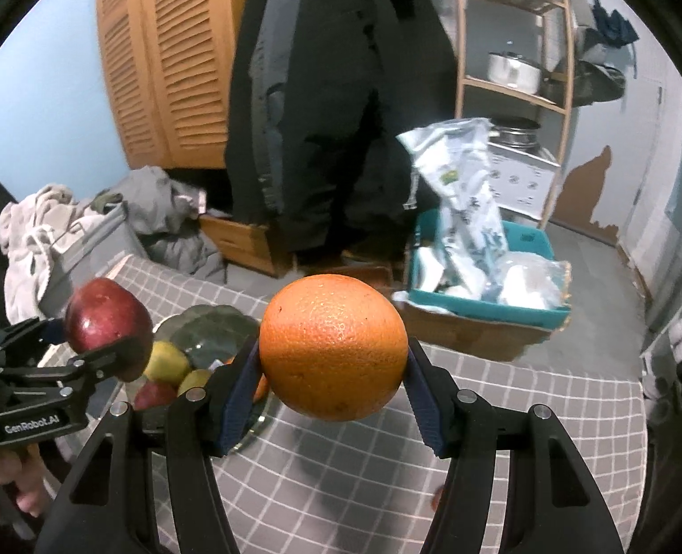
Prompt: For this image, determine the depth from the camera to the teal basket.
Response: Around 16.8 in.

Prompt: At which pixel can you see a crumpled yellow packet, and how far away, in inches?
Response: Not visible.

